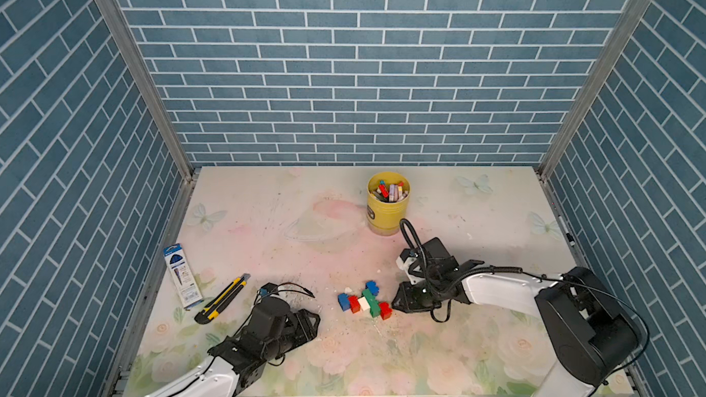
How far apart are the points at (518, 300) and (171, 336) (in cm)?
76.9
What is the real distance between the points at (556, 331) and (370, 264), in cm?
56.1
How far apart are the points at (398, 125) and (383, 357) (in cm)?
65.1
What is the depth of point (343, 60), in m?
0.97
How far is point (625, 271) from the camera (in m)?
0.92
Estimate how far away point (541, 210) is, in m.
1.15
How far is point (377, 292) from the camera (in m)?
0.95
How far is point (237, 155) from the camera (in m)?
1.23
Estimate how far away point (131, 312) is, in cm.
96.7
